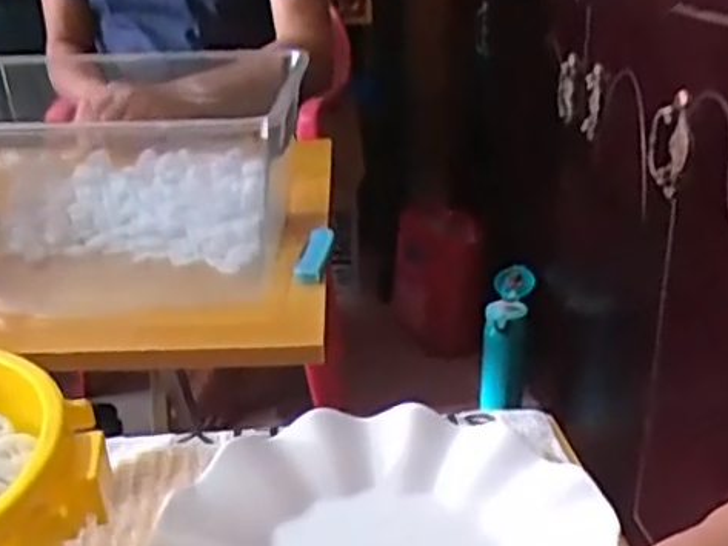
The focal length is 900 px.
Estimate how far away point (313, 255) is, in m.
0.722
